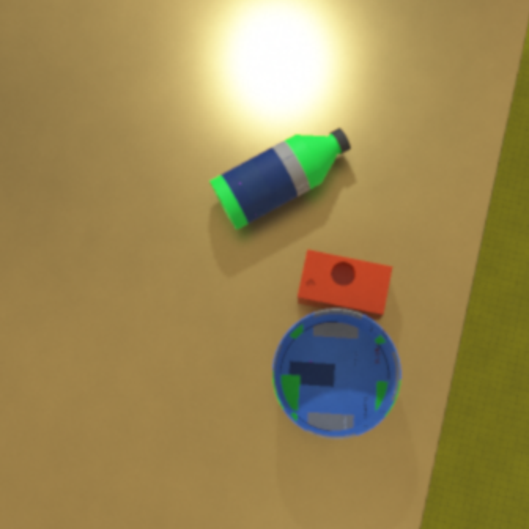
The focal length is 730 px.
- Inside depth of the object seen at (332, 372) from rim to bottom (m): 0.063
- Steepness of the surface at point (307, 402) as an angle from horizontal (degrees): 0
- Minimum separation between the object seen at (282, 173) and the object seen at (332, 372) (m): 0.136
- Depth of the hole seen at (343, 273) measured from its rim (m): 0.021
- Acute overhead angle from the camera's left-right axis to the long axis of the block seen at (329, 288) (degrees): 12
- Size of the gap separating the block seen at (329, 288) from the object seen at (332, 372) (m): 0.006
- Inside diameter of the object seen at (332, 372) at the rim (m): 0.138
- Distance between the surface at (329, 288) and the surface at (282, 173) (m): 0.144
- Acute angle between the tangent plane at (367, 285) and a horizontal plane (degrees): 0
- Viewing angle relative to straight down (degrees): 12
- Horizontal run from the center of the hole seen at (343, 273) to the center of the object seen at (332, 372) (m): 0.114
